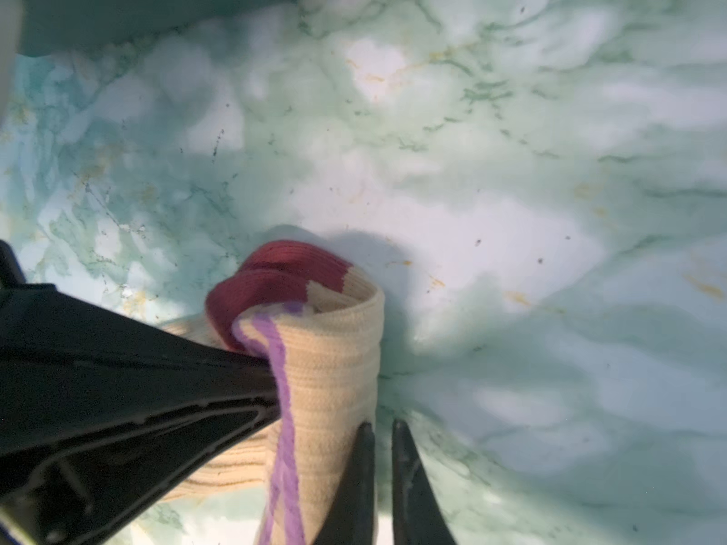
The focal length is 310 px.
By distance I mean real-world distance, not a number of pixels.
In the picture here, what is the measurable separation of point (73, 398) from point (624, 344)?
0.137 m

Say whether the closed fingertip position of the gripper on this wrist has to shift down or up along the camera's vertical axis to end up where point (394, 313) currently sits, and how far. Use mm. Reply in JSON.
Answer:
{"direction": "up", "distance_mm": 35}

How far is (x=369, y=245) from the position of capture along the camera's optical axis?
0.360 feet

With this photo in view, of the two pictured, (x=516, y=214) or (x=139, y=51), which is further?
(x=139, y=51)

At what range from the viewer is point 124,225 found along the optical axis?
18.3 centimetres

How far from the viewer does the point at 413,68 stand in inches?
3.71

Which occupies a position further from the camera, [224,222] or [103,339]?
[224,222]

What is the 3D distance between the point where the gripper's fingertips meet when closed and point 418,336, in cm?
3.3

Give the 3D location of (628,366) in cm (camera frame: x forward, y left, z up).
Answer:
(7.8, -7.1, -2.4)

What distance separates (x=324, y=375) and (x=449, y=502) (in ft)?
0.222

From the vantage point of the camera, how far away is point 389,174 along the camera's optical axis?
10.3cm

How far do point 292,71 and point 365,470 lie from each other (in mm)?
126

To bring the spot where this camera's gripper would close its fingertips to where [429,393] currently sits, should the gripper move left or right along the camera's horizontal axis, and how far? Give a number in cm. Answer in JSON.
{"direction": "right", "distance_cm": 1.9}

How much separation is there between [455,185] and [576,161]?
1.26 inches

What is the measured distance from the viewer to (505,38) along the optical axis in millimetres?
81

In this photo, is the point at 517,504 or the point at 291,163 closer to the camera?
the point at 517,504

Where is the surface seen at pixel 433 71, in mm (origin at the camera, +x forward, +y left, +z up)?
(91, -22, 58)

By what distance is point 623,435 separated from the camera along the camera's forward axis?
81 millimetres

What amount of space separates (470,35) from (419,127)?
27 mm

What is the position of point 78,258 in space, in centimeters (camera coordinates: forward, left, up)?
(21.5, 19.1, 0.9)

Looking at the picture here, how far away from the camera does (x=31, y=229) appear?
24.3 centimetres

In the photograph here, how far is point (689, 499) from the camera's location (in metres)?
0.076

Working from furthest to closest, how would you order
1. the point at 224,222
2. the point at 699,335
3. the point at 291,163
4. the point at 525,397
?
the point at 224,222 > the point at 291,163 > the point at 525,397 > the point at 699,335

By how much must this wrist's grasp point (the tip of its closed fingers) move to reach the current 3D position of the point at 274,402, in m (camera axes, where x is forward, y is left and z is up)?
(0.015, 0.035, 0.005)

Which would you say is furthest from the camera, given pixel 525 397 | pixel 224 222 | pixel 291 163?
pixel 224 222

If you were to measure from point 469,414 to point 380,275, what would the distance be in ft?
0.173

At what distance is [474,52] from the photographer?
3.36 inches
